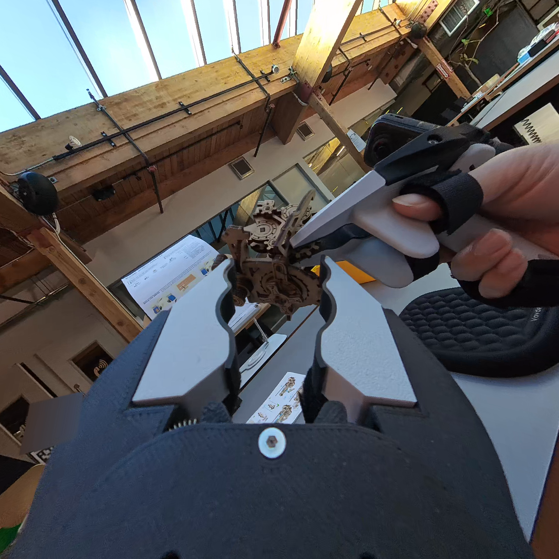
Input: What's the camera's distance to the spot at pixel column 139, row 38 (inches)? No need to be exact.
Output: The camera is 123 in from the spot at pixel column 139, row 38.
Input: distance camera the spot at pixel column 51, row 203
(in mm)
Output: Close to 2365 mm.
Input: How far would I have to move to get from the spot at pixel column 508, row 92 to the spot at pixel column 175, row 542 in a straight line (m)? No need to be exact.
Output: Roughly 2.71 m.
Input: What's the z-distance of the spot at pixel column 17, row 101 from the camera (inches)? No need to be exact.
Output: I'd estimate 105 in.
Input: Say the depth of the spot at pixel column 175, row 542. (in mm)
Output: It's about 38 mm away.
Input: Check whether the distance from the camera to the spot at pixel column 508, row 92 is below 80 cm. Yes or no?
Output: No.
